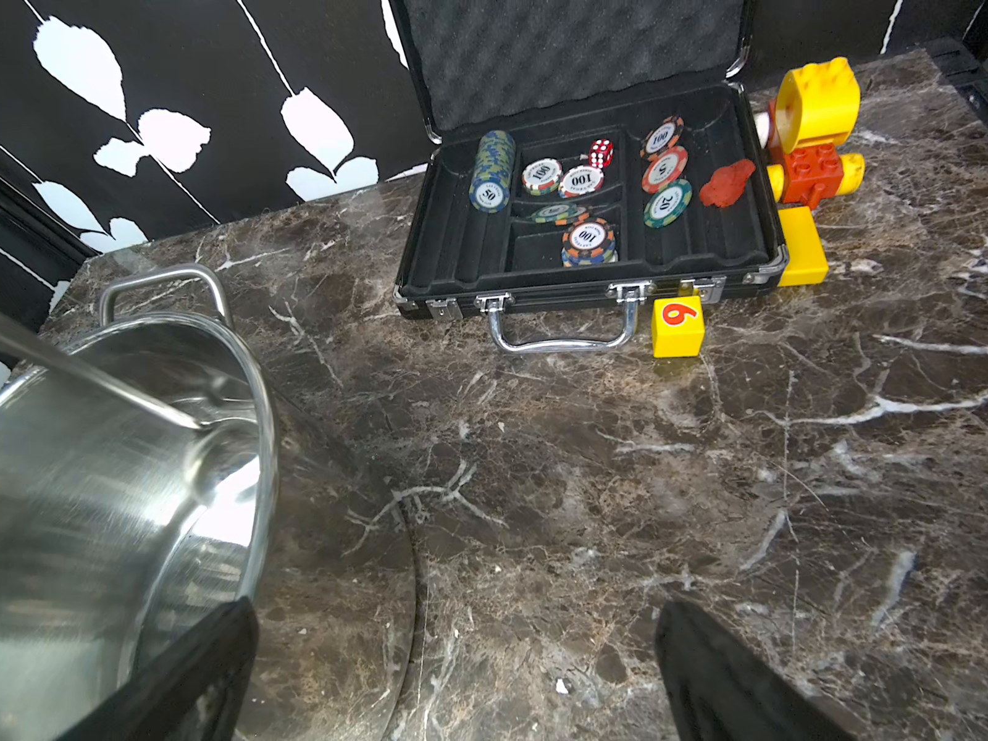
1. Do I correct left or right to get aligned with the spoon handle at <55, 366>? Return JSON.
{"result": "left"}
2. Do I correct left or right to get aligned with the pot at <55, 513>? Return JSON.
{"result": "left"}
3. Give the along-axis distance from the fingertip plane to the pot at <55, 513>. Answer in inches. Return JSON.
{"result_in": 5.4}
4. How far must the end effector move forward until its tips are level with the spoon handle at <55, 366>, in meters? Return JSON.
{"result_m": 0.140}
